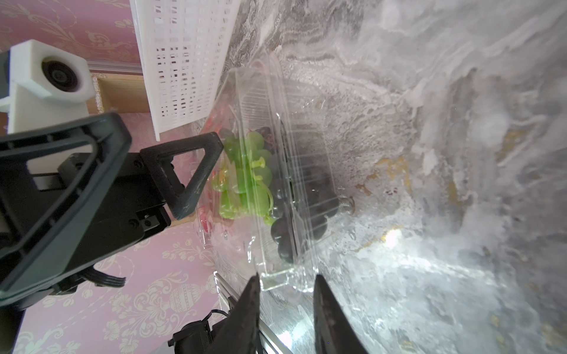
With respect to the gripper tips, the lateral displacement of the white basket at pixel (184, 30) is 4.2 inches left.
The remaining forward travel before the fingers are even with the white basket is 7.4 inches.
